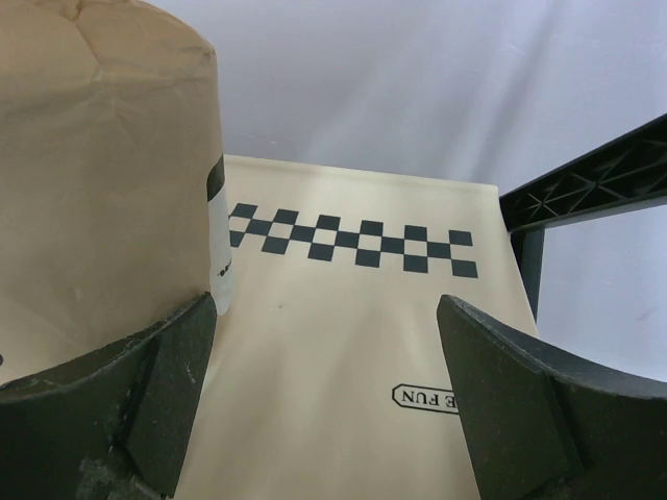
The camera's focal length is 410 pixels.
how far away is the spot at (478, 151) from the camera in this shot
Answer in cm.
32.8cm
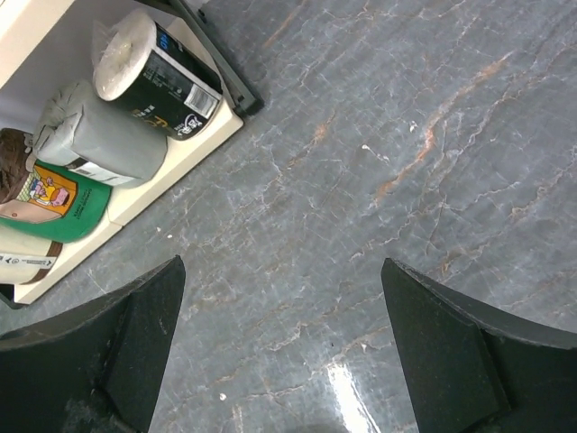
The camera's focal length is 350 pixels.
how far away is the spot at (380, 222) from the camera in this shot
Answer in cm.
32.2cm
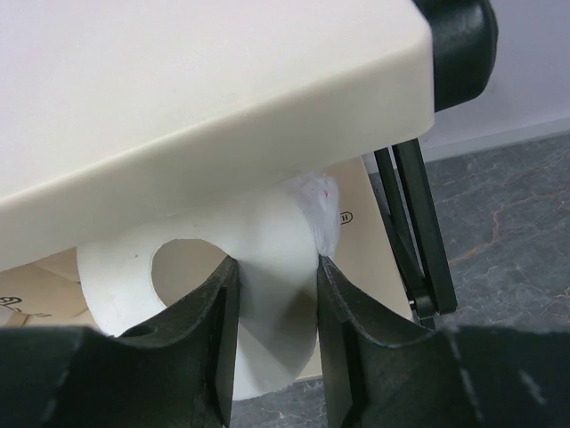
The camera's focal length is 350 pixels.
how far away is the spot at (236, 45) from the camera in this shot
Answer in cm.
6.7cm
